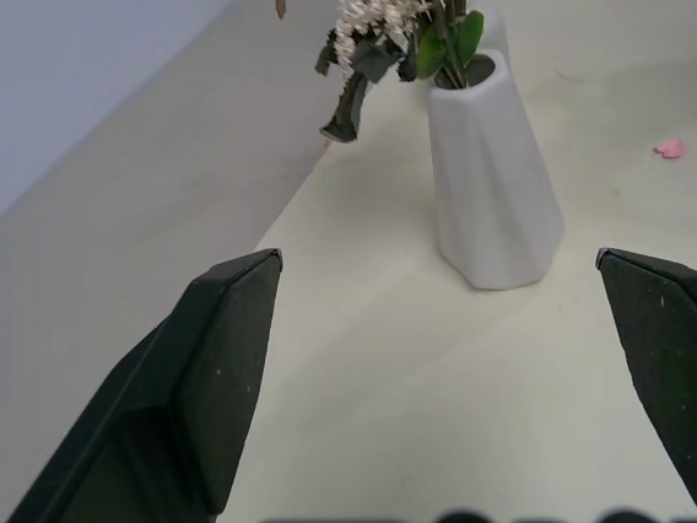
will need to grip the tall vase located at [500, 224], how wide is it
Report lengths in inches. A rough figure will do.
About 2 in across.
